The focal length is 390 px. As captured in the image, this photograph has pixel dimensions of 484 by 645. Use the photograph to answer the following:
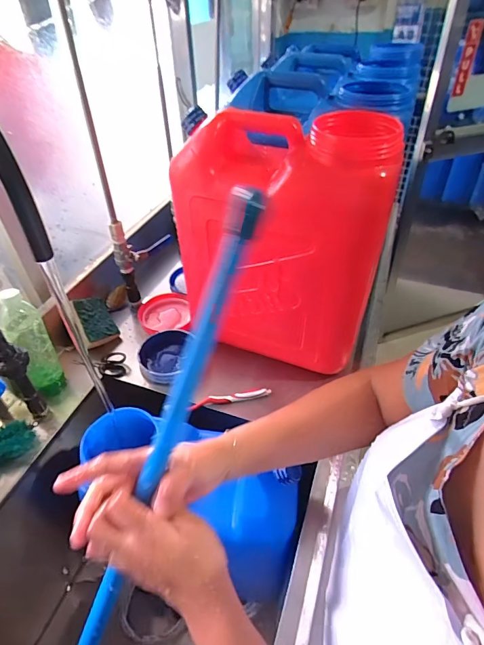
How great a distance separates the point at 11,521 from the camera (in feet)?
2.732

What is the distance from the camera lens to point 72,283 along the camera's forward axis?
77.6 cm

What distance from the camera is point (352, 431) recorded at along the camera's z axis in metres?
0.433

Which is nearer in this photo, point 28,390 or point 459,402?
point 459,402

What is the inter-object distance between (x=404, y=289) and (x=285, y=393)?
1.700 m

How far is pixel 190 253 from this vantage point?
620 millimetres

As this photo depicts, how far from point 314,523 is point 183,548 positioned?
320 mm

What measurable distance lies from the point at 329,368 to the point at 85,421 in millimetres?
455

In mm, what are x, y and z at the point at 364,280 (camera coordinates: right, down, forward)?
(187, -64, 590)

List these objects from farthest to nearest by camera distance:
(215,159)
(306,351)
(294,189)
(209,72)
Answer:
(209,72), (306,351), (215,159), (294,189)

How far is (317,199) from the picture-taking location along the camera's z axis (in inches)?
19.22

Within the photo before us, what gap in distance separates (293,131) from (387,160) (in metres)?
0.134

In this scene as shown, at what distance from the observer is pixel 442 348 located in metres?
0.350

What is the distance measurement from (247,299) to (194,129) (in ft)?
0.879

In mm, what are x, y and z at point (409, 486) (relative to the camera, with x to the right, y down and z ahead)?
(123, 121, 283)

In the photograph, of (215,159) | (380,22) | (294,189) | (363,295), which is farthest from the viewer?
(380,22)

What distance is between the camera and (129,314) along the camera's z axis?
0.876 meters

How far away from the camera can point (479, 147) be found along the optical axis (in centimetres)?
140.4

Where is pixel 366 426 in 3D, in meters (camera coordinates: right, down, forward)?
(0.140, 0.117, 0.435)

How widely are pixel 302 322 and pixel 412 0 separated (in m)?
2.460

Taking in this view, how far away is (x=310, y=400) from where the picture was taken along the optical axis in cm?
43.9

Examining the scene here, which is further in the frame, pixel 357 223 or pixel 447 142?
pixel 447 142

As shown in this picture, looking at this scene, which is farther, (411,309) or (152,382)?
(411,309)
